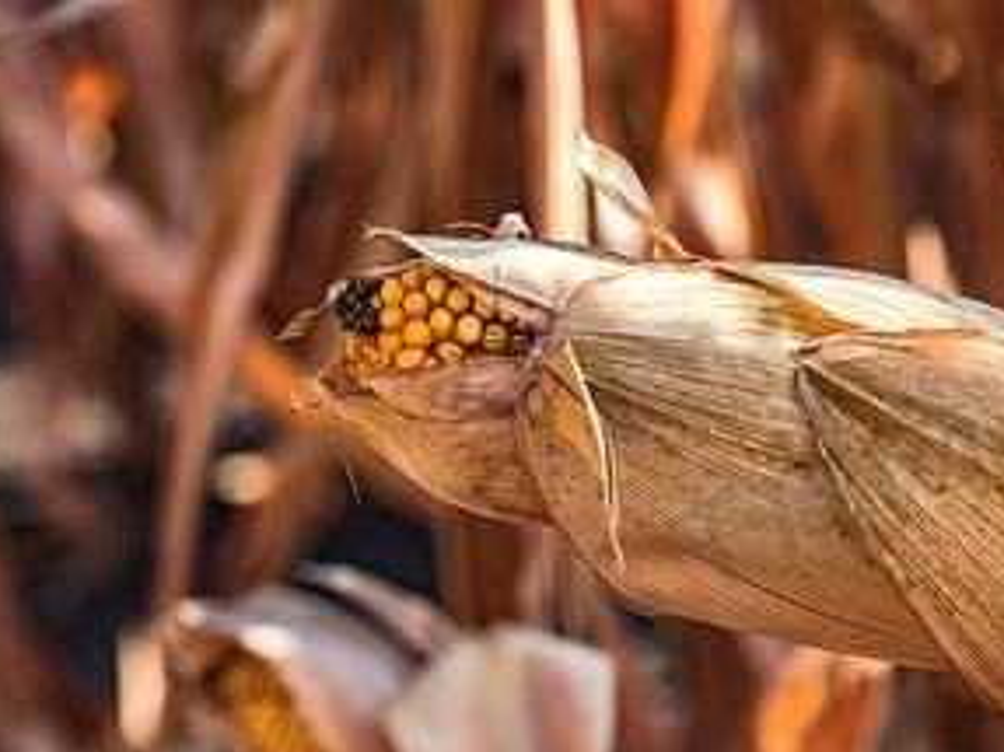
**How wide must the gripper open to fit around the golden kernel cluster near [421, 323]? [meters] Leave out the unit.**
0.021

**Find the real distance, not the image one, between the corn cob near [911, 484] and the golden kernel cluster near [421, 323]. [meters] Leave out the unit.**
0.101

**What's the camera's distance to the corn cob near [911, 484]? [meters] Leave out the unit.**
0.669

